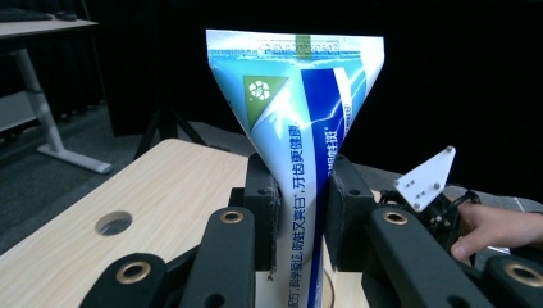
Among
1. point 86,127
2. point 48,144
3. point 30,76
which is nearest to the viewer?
point 30,76

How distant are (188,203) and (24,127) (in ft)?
6.243

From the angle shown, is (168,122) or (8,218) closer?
(8,218)

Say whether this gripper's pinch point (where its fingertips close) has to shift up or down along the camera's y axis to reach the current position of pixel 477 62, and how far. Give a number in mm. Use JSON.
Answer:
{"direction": "up", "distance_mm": 353}

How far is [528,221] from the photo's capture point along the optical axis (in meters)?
0.351

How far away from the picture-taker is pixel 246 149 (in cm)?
168.0

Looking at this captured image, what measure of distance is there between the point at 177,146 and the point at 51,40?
0.793 m

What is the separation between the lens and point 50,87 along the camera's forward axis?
5.847 ft

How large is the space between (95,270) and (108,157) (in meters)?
1.461

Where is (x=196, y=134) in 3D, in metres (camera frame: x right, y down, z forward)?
(-0.411, -0.110, 1.522)

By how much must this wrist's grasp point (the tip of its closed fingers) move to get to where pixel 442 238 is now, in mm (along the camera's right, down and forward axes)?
(201, 96, 226)

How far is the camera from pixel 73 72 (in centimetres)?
187.8

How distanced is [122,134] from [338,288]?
1.527 metres

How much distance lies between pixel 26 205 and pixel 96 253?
49.36 inches

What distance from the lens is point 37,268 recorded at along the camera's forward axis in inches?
13.42

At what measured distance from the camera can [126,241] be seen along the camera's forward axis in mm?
385

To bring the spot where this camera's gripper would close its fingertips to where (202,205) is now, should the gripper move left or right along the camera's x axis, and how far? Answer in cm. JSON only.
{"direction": "left", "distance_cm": 12.2}

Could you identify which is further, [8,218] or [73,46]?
[73,46]

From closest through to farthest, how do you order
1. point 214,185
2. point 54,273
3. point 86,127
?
point 54,273, point 214,185, point 86,127

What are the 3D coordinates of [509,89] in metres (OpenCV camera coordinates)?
(0.919, -0.251, 1.067)

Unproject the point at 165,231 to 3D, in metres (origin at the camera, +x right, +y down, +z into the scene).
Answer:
(-0.155, 0.113, 0.407)

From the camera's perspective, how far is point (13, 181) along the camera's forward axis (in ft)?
4.495

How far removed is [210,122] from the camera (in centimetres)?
167.8

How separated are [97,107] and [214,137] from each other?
106.4 cm

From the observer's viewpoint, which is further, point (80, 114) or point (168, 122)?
point (80, 114)

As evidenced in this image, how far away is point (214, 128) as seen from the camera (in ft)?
6.061

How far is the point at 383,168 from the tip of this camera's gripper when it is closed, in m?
1.368
